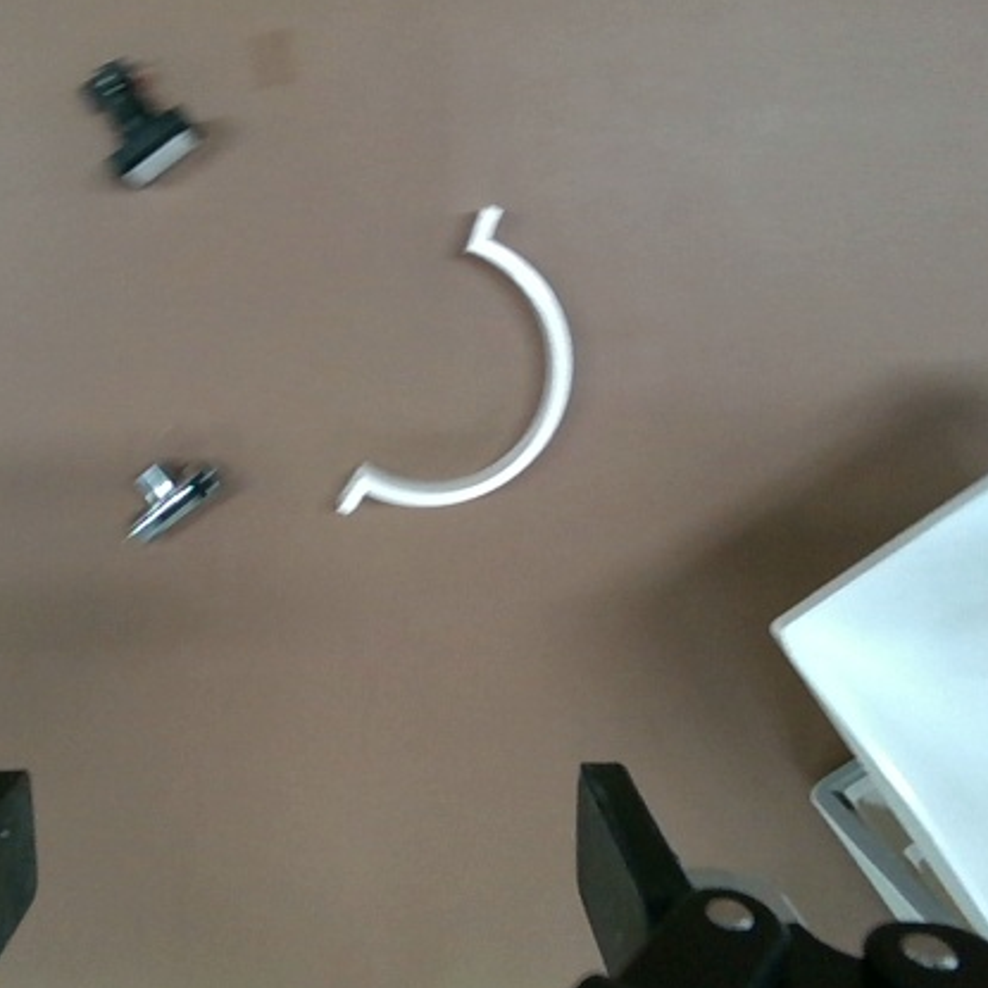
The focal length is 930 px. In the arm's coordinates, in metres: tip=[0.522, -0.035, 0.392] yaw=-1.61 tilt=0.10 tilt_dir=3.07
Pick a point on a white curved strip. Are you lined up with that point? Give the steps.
White curved strip: at (560, 363)
Going straight down, the gripper lands at: (354, 420)
Offset right in the image ≈ 0.121 m
Offset up in the image ≈ 0.034 m
Image right, in the arm's axes = (cos(yaw), sin(yaw)) = (cos(-1.61), sin(-1.61)) = (-0.039, -0.999)
Image up, in the arm's axes = (-sin(yaw), cos(yaw)) = (0.999, -0.039)
Move = offset right · image right + offset up · image up = 0.121 · (-0.039, -0.999) + 0.034 · (0.999, -0.039) = (0.029, -0.122) m
New position = tip + move = (0.522, -0.035) + (0.029, -0.122) = (0.551, -0.157) m
Length of the move = √(0.029² + (-0.122)²) = 0.125 m
Lined up (within 0.02 m)? 0.125 ≥ 0.02, so no
